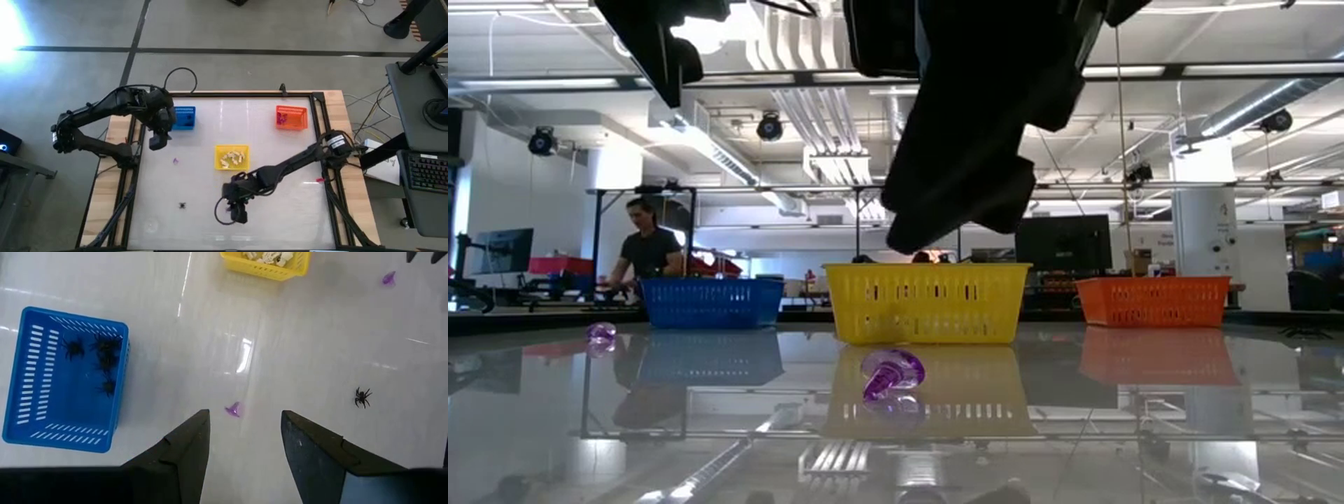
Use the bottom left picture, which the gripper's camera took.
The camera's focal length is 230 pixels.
**Question:** The black spider at (x=362, y=396) — depth? A rough figure will do.
**Answer:** 360mm.

**Question:** In this picture, how far from the camera is the point at (x=404, y=415)? A rough figure will do.
**Answer:** 372mm.

**Question:** Distance of the point at (x=147, y=326) from the lens? A rough figure will do.
**Answer:** 319mm.

